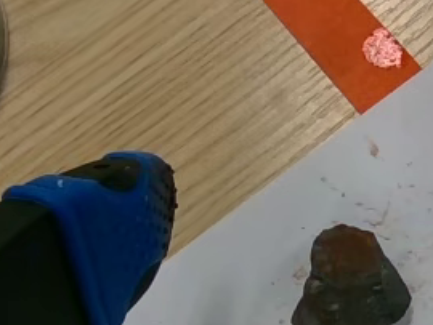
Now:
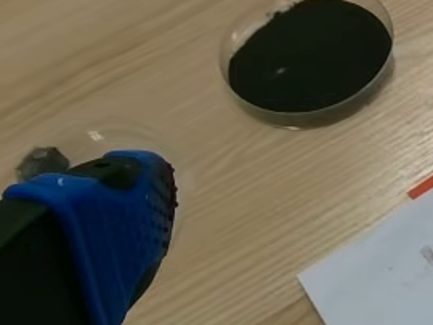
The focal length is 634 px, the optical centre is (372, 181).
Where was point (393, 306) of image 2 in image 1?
out of view
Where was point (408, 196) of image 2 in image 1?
out of view
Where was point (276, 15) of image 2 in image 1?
out of view
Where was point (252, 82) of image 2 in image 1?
out of view
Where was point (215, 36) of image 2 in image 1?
out of view
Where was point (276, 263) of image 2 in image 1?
out of view
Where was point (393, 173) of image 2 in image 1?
out of view
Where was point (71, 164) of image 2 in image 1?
out of view
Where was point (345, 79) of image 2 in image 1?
out of view
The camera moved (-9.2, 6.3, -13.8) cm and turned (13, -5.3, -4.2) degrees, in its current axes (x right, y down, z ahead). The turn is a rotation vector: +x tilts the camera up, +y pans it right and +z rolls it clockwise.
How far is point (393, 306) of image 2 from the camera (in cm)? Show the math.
Match in image 1: out of view, so can't triangulate
Depth ≈ 25.3 cm
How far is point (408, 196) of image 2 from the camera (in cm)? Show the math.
Match in image 1: out of view, so can't triangulate
Depth ≈ 27.9 cm
